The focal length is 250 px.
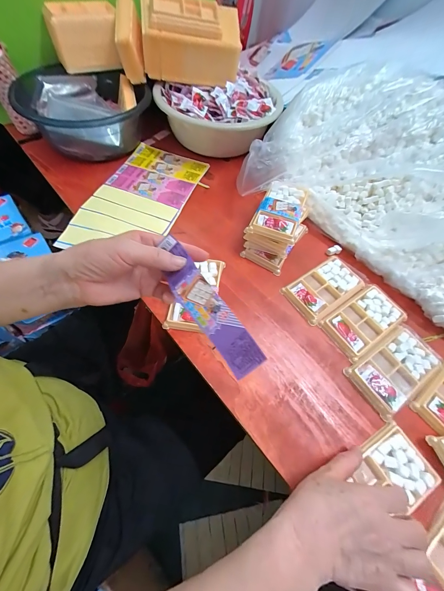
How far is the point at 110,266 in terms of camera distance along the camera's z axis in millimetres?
246

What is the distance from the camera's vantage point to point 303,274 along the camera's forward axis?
1.458 ft

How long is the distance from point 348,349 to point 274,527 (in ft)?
0.805

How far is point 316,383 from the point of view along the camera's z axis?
0.365m

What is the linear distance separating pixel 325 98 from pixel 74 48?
0.526 meters

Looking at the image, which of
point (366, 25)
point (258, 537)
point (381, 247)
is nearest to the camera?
point (258, 537)

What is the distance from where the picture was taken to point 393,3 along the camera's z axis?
2.389ft

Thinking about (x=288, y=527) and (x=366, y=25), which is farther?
(x=366, y=25)

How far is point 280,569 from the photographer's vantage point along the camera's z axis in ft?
0.700

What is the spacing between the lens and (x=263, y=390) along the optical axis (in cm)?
35.2

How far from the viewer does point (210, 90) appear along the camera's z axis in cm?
55.9

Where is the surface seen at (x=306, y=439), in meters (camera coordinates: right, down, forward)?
(0.109, 0.186, 0.327)

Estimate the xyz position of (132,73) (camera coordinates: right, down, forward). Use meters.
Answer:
(-0.189, -0.471, 0.539)

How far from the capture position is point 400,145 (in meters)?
0.492

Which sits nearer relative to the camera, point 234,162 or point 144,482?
point 144,482

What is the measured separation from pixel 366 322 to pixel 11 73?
2.736 ft

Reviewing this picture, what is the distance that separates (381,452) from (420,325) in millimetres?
222

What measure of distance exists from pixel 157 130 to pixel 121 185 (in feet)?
0.588

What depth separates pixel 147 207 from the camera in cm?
50.5

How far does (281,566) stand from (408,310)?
402 mm

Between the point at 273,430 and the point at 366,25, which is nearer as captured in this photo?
the point at 273,430

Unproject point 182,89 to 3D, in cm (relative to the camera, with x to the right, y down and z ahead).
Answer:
(-8.9, -46.8, 57.6)

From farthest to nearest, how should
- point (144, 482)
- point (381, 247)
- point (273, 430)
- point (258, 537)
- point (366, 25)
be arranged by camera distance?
point (366, 25) → point (381, 247) → point (144, 482) → point (273, 430) → point (258, 537)
